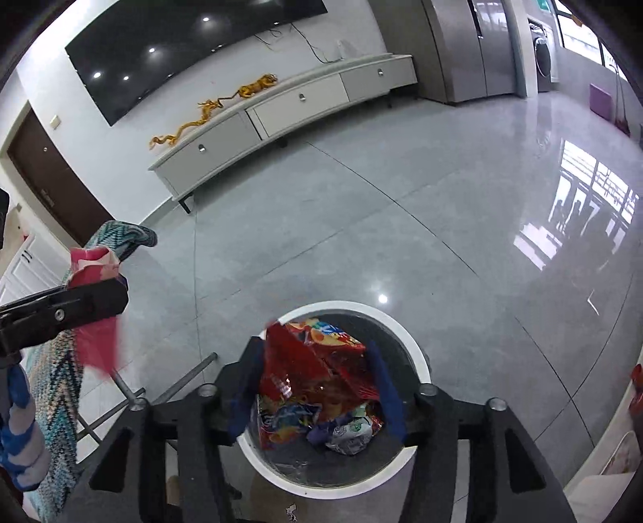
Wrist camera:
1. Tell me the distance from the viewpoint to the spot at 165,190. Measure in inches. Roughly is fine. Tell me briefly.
The estimated depth of the spot at 165,190 from the camera is 58in.
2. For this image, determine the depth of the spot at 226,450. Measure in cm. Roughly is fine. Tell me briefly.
The camera is separated from the spot at 226,450 by 49cm.
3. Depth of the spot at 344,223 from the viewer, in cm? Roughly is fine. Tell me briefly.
In camera coordinates, the spot at 344,223 has a depth of 81cm.
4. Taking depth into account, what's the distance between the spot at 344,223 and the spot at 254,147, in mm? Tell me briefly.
distance from the spot at 344,223 to the spot at 254,147 is roughly 880mm
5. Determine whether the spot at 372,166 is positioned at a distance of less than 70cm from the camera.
no
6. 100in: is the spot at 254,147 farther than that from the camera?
no
